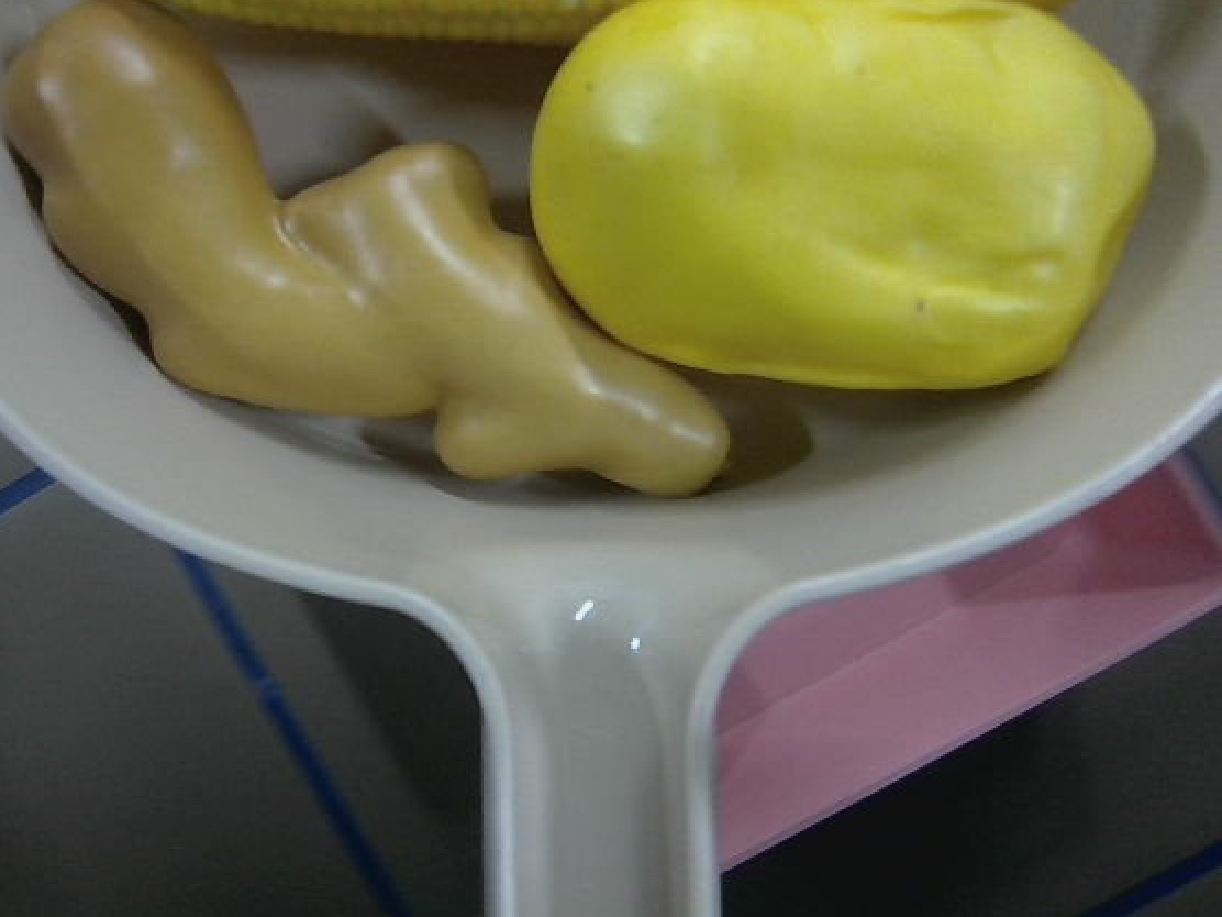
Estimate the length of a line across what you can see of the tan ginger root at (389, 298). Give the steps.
Real span ≈ 12.9 cm
Edges: (3, 117), (724, 455)
Apparent span = √((724 - 3)² + (455 - 117)²) = 796 px
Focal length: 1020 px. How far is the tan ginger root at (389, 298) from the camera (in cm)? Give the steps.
Depth = focal length · real span / apparent span = 1020 · 12.9 / 796 = 16.5 cm
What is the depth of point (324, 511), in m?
0.16
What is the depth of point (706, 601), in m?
0.14
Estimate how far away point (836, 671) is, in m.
0.45
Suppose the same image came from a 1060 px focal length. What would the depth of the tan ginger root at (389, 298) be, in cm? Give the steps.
Depth = focal length · real span / apparent span = 1060 · 12.9 / 796 = 17.2 cm
